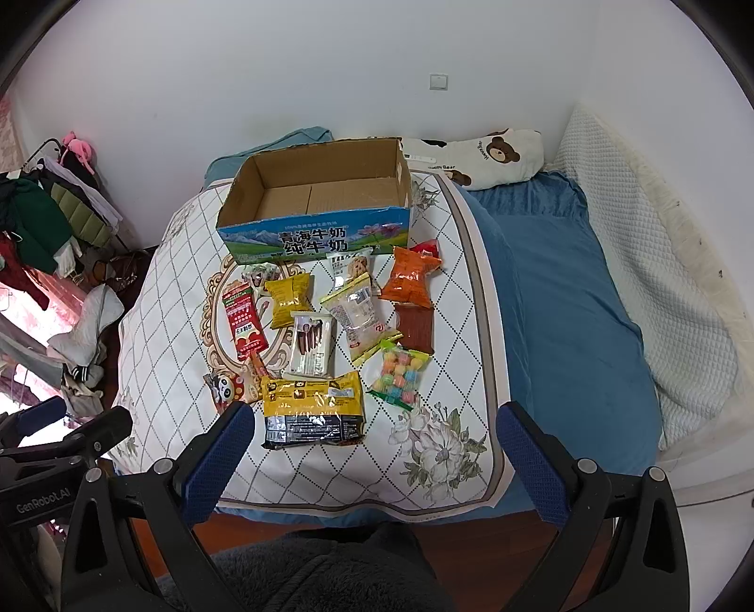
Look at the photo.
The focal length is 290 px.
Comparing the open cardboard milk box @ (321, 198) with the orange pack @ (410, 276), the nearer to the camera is the orange pack.
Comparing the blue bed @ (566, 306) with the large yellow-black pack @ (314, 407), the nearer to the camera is the large yellow-black pack.
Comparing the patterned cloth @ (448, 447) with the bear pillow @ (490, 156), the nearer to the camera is the patterned cloth.
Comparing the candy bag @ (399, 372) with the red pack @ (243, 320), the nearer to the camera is the candy bag.
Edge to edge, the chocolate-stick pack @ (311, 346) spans 6.2 cm.
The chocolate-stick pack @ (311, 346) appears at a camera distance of 41.6 cm.
